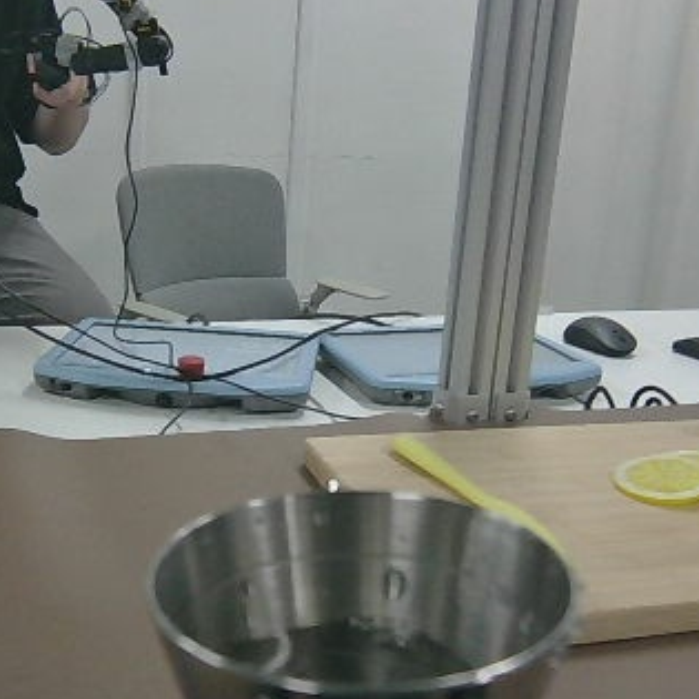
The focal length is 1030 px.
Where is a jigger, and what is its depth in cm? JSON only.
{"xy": [367, 644], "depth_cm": 13.8}
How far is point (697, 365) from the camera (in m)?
1.36
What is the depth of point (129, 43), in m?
1.27
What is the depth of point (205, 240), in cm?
221.4
